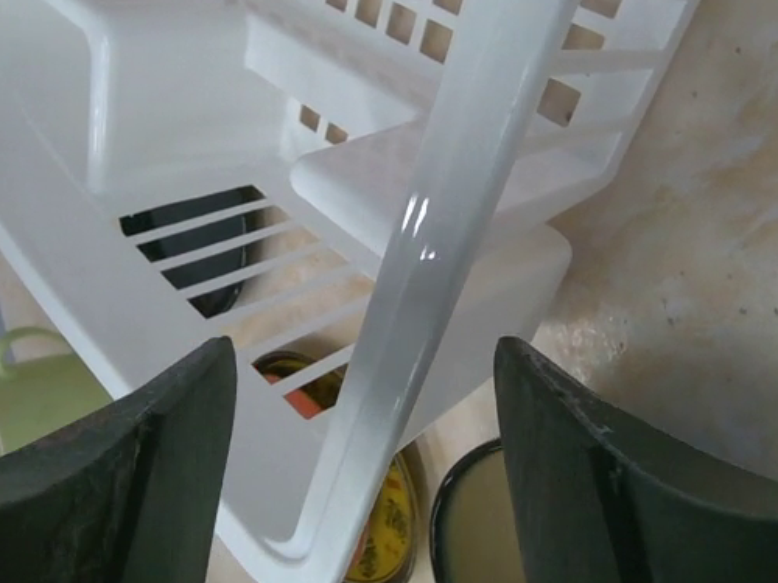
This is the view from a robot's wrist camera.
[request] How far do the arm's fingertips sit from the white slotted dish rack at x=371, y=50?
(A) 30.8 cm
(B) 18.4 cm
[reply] B
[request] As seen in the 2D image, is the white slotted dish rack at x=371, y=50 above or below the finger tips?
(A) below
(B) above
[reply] B
